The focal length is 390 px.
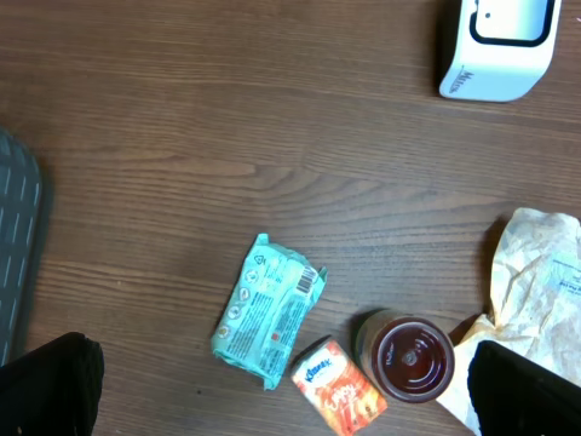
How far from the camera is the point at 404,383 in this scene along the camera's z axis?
0.962 ft

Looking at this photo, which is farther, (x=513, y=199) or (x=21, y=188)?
(x=513, y=199)

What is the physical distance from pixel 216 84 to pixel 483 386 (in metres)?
0.397

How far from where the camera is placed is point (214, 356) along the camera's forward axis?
37.4 centimetres

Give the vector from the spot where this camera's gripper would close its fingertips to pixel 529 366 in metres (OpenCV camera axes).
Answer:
(0.051, -0.004, -0.016)

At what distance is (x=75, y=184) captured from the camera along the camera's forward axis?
399 millimetres

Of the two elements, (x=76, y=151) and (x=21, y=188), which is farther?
(x=76, y=151)

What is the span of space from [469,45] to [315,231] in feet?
0.733

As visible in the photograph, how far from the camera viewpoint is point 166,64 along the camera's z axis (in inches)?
16.66

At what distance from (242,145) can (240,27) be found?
13.8 centimetres

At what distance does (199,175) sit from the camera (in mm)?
404

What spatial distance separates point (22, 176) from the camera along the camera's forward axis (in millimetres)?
326

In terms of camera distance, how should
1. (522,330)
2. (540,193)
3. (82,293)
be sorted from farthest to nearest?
(540,193) → (82,293) → (522,330)

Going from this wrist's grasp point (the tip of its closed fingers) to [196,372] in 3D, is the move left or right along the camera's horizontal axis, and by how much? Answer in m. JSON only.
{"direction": "left", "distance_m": 0.086}

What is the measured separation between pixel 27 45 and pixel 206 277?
32.7 cm

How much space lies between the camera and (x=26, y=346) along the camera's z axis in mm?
372

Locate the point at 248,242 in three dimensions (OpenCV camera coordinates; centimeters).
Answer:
(-4.2, 2.5, 39.3)

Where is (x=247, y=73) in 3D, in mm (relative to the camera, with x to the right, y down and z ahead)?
(-46, -156, 423)

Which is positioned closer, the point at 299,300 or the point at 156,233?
the point at 299,300

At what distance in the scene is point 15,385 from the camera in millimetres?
68

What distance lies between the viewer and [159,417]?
0.365m

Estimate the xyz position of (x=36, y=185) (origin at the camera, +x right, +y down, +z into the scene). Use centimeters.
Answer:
(-23.1, -2.9, 35.1)

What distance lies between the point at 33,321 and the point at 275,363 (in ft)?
0.793

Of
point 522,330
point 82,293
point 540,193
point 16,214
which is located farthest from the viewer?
point 540,193

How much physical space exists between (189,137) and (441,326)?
316 millimetres

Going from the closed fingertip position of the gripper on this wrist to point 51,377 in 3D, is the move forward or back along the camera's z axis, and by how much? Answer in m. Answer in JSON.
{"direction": "back", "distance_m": 0.017}

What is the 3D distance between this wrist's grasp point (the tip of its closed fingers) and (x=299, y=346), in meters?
0.296
